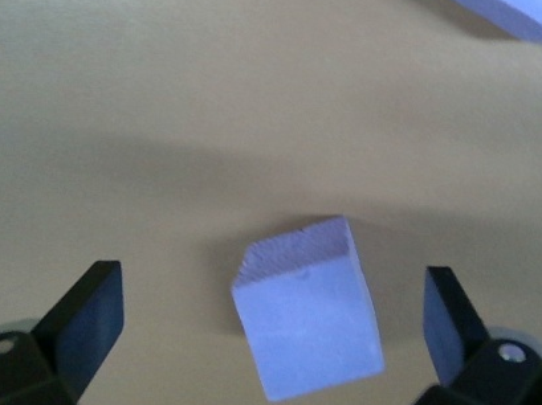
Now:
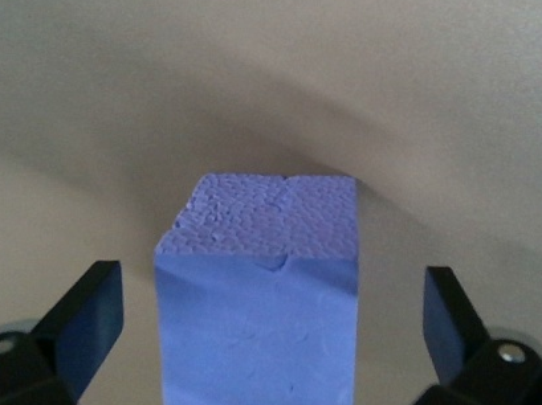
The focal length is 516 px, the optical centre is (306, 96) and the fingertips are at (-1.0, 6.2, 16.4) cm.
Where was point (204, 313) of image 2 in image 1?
[270, 319]
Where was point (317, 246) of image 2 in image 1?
[326, 257]
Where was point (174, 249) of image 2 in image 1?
[242, 285]
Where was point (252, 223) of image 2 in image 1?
[285, 258]
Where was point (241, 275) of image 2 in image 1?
[286, 288]
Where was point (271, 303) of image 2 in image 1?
[309, 301]
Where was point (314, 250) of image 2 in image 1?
[325, 260]
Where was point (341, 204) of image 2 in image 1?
[337, 231]
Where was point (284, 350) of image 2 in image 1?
[326, 329]
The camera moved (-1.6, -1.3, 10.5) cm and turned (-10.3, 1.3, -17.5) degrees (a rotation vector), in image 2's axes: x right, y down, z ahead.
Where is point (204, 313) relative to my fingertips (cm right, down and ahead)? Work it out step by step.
In image 1: (270, 319)
Lens distortion: small
With the camera's turn undone = (270, 319) rotated by (10.3, -1.3, 17.5) degrees = (212, 196)
Disparity in y = 196 - 313 = -117 px
Pixels from centre = 196 - 96 = 100 px
Depth = (focal length · move down - pixels from centre · move ahead) / disparity = (516 · (-1.3) - 100 · 10.5) / (-117) = (-670.8 - 1050) / (-117) = -1720.8 / (-117) = 14.7 cm
Right of the camera = (x - centre x) · depth / focal length = (204 - 306) · 14.7 / 516 = -2.9 cm
Down from the camera = (y - centre y) · depth / focal length = (313 - 96) · 14.7 / 516 = 6.2 cm
Offset = (right, down, depth) - fingertips = (-2.9, 6.2, 14.7) - (-1.0, 6.2, 16.4) = (-1.9, 0.0, -1.7) cm
If I closed now, would that point be between the fingertips? yes
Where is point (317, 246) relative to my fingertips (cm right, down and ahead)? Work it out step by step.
In image 1: (326, 257)
Lens distortion: small
With the camera's turn undone = (326, 257) rotated by (10.3, -1.3, 17.5) degrees = (280, 158)
Disparity in y = 158 - 246 = -88 px
Pixels from centre = 158 - 96 = 62 px
Depth = (focal length · move down - pixels from centre · move ahead) / disparity = (516 · (-1.3) - 62 · 10.5) / (-88) = (-670.8 - 651) / (-88) = -1321.8 / (-88) = 15.0 cm
Right of the camera = (x - centre x) · depth / focal length = (317 - 306) · 15.0 / 516 = 0.3 cm
Down from the camera = (y - centre y) · depth / focal length = (246 - 96) · 15.0 / 516 = 4.4 cm
Offset = (right, down, depth) - fingertips = (0.3, 4.4, 15.0) - (-1.0, 6.2, 16.4) = (1.3, -1.8, -1.4) cm
If I closed now, would that point be between the fingertips? no
